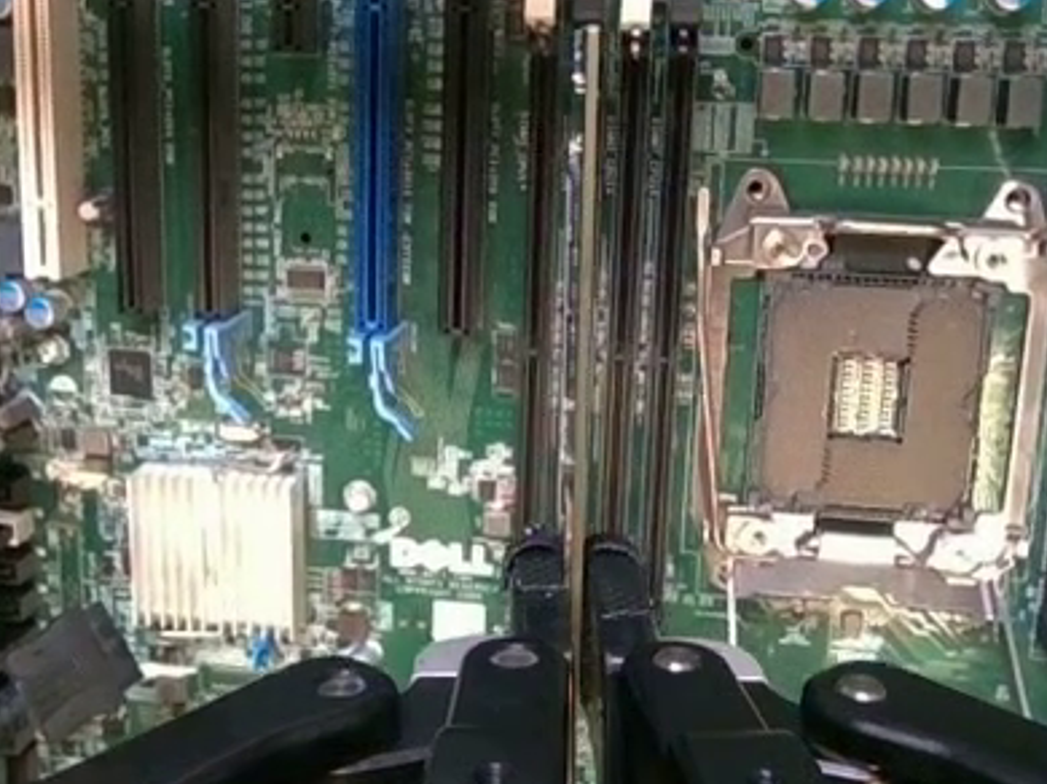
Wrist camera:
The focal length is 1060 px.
1. Find the true width of the open socket seen at (876, 377). Report lengths in cm.
7.6
2. What's the distance from my viewpoint to the open socket seen at (876, 377) in cm?
24.3
